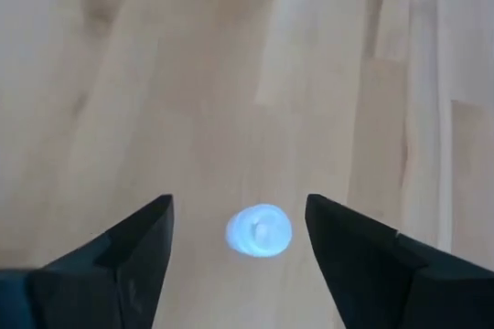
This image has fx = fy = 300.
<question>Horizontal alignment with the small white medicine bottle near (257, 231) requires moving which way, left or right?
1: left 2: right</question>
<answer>2</answer>
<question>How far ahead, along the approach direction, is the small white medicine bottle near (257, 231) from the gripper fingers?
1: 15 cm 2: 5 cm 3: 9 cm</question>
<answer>2</answer>
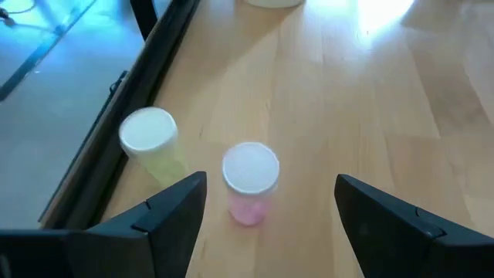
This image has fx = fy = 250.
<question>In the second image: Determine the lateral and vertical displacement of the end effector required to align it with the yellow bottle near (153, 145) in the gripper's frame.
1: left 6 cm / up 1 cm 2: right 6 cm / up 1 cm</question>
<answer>1</answer>
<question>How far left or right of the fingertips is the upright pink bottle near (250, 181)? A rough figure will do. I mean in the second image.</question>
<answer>Left 1 cm.</answer>
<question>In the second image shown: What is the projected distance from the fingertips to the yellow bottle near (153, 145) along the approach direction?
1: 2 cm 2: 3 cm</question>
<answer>1</answer>
